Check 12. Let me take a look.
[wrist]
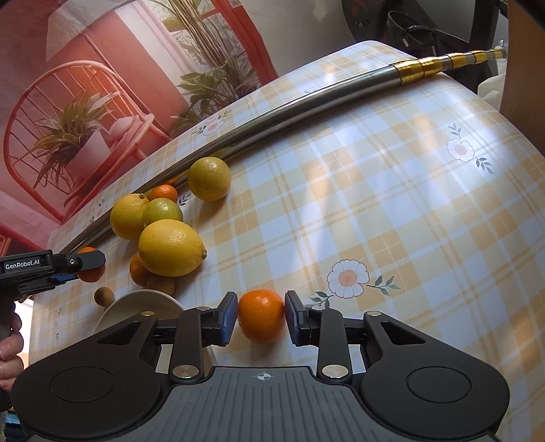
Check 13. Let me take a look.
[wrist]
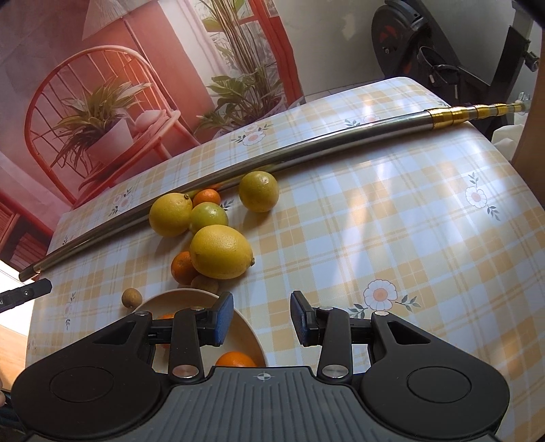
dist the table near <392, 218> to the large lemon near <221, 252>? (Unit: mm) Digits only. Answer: 175
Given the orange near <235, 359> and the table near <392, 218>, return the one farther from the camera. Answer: table
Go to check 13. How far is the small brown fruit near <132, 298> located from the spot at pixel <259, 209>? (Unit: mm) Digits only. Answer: 188
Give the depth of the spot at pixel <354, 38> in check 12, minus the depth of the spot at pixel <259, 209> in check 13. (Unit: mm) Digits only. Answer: 688
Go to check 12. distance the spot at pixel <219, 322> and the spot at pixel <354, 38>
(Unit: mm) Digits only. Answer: 1487
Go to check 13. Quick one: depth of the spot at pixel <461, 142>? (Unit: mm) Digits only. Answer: 245
